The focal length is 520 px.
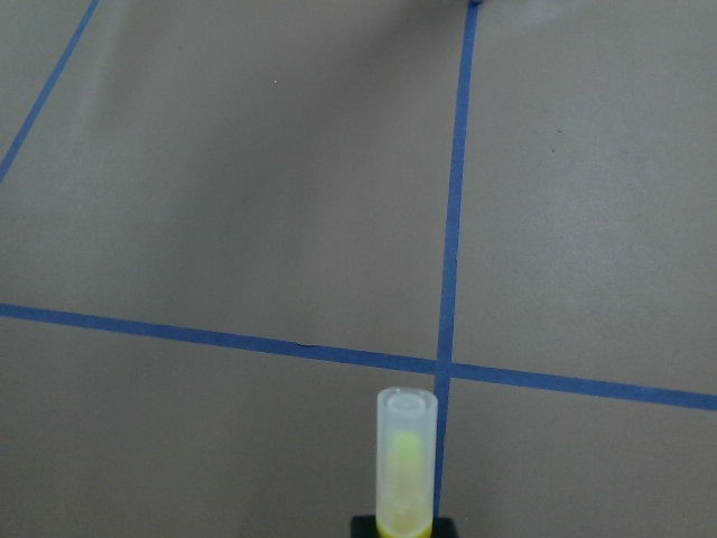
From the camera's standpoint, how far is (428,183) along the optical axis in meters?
0.409

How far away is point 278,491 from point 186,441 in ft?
0.233

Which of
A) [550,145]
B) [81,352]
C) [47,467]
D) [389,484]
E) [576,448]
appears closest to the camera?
[389,484]

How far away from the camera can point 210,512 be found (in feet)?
1.050

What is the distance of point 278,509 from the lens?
0.317 m

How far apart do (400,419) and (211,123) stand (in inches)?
14.73

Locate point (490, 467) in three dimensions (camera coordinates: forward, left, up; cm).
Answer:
(31.5, -8.0, -12.3)

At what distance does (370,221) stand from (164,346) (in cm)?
17.7

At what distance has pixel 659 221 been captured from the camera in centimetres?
37.5

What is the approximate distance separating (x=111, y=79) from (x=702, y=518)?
0.580 meters

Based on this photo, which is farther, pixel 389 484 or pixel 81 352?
pixel 81 352

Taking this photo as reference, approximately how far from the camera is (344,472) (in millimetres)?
322

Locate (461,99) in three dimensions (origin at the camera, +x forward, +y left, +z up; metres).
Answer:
(0.442, -0.088, 0.144)

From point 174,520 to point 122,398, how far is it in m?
0.091

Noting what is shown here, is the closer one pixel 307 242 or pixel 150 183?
pixel 307 242

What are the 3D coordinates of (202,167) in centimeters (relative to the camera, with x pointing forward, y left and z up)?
(43.9, 13.3, 8.4)

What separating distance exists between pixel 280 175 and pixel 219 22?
205 millimetres

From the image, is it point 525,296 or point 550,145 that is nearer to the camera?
point 525,296

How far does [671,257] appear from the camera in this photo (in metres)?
0.362

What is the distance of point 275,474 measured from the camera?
0.326m

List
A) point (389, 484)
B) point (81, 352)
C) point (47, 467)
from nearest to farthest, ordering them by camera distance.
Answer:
1. point (389, 484)
2. point (47, 467)
3. point (81, 352)

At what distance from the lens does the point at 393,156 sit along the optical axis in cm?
42.4

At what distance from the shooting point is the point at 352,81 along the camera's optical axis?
1.521ft
